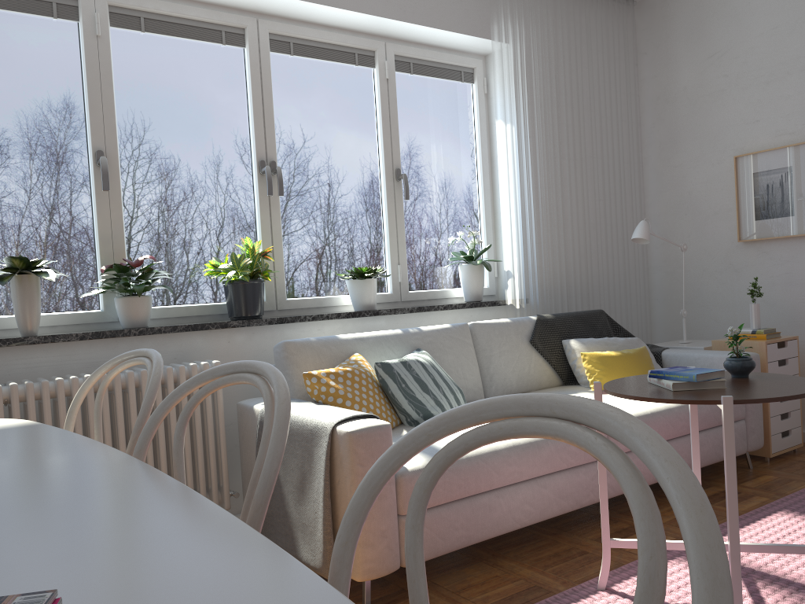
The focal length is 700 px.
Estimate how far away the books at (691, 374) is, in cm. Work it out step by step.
Edges: (648, 371), (724, 375)
True size ≈ 23.3 cm
Size in pixels = sqrt((724 - 648)^2 + (375 - 371)^2) = 76 px
Distance = focal length * true size / size in pixels = 700 * 23.3 / 76 = 214.6 cm
